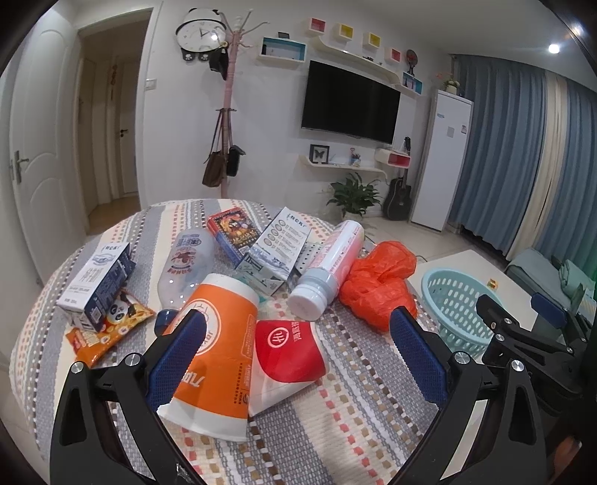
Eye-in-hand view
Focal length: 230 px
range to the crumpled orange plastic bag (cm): 23.8
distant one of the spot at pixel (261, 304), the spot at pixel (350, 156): spot at pixel (350, 156)
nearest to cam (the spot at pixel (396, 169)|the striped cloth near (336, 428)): striped cloth near (336, 428)
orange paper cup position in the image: (220, 347)
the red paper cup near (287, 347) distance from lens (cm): 16.8
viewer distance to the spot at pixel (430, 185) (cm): 229.8
